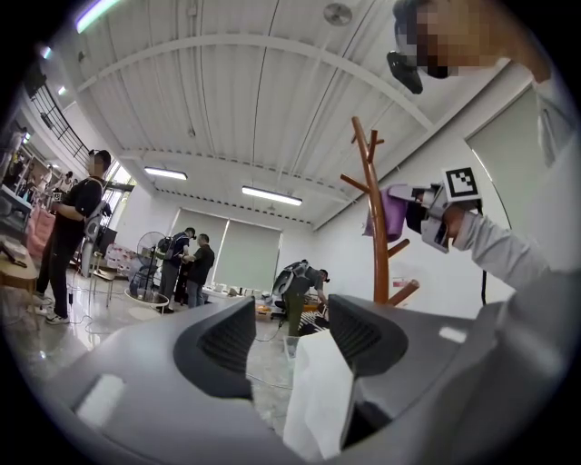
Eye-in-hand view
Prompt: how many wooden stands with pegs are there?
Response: there's one wooden stand with pegs.

Prompt: Is the point at (360, 199) more than 100 cm from where the picture was taken? Return JSON.
Response: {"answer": true}

Prompt: How long would a straight line from the pole seen at (375, 226) to the point at (319, 261) be in cm? Return JSON.
Response: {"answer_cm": 355}

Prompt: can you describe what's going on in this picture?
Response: a gripper with dark ridged fingers points out into a big white room, with something white and cloth-like between the fingers. on the right, someone holds another device with a black and white square marker next to a brown wooden stand with pegs. other people are standing or bending over further back, near a fan and some clutter.

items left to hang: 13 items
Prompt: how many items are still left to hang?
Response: there are 13 items left to hang.

Prompt: Camera distance of the pole seen at (375, 226) in cm? Return JSON.
Response: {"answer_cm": 29}

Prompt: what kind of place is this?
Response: a large indoor workshop or lab-like room

